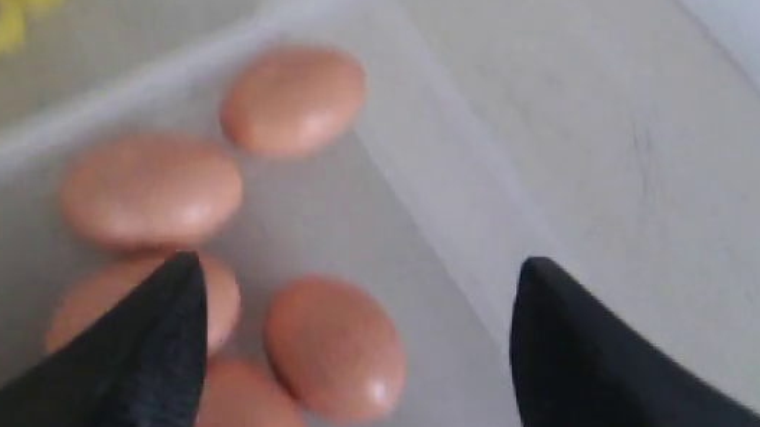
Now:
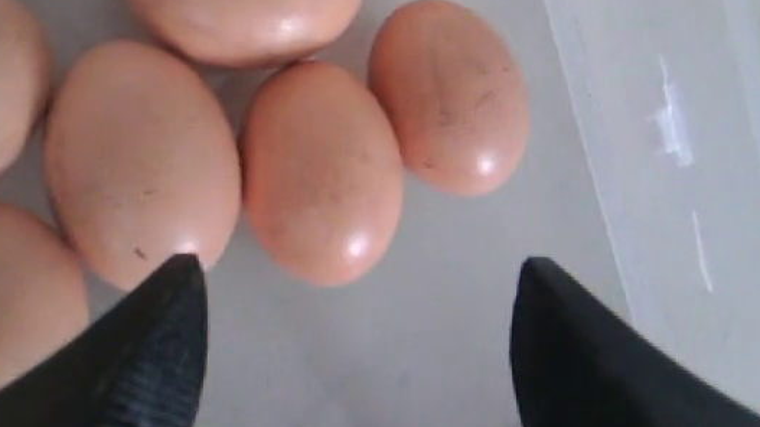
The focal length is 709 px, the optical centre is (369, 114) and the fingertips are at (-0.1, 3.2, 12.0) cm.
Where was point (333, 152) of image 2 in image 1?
out of view
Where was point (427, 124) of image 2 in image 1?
[317, 381]
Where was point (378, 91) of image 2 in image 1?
[274, 364]
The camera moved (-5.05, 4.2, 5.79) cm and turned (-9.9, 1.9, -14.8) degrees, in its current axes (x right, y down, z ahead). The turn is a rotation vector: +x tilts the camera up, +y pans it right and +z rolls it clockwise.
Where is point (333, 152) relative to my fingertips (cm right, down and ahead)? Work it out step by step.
Same point in image 1: out of view, so can't triangulate
Depth by eye ≈ 18.0 cm
Right of the camera = (x − centre x) × depth ÷ focal length = (333 − 369) × 18.0 ÷ 709 = -0.9 cm
Down from the camera = (y − centre y) × depth ÷ focal length = (152 − 114) × 18.0 ÷ 709 = 1.0 cm
From the fingertips = (right, down, depth) − fingertips = (-0.9, 1.0, 18.0) − (-0.1, 3.2, 12.0) = (-0.8, -2.2, 6.0) cm
Between the fingers? no
